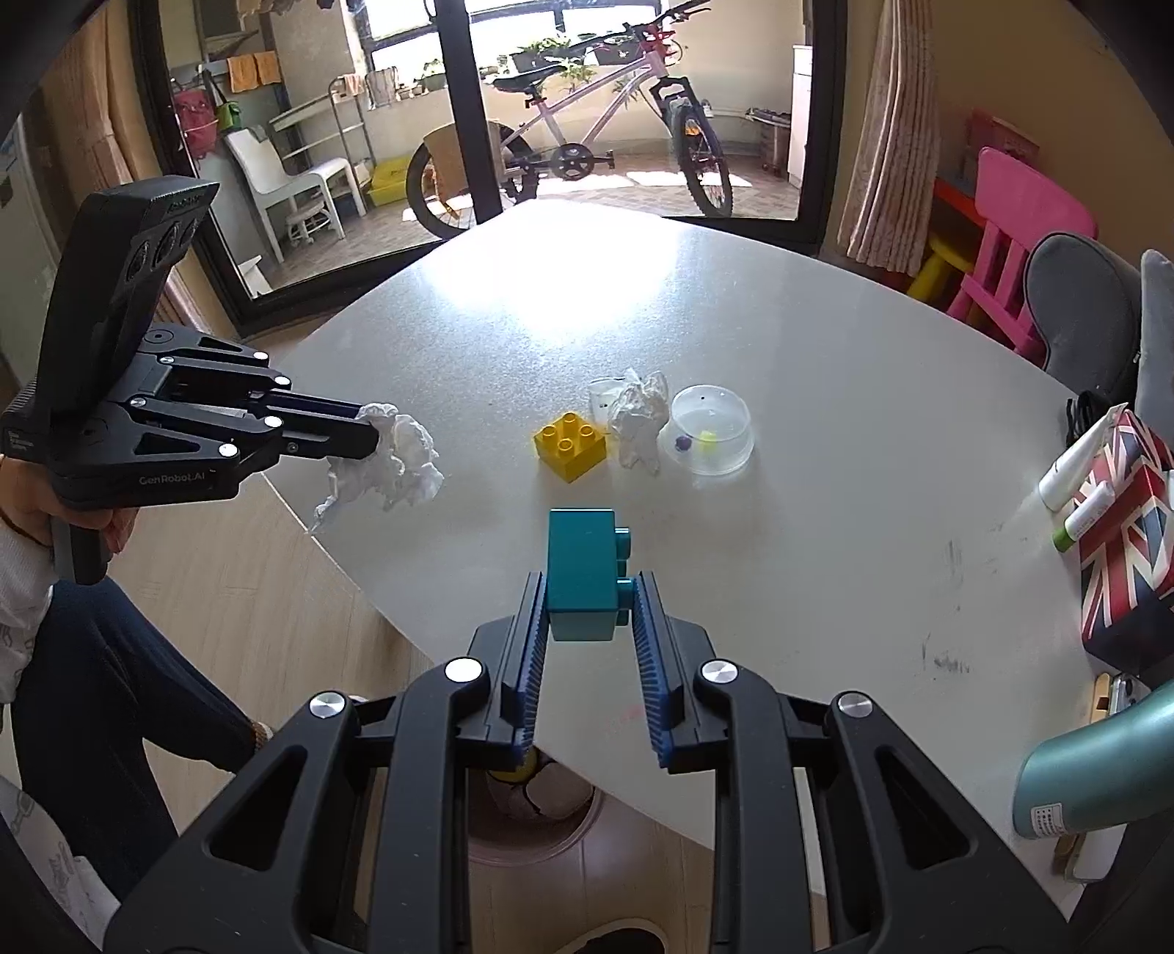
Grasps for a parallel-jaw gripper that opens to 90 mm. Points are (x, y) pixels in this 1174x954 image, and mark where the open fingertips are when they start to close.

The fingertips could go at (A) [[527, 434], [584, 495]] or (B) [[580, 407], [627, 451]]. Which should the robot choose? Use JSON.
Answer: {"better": "A", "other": "slips"}

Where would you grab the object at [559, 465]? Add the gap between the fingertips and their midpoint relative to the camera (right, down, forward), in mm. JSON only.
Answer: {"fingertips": [[531, 423], [617, 484]], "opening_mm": 77, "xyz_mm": [-10, -15, 279]}

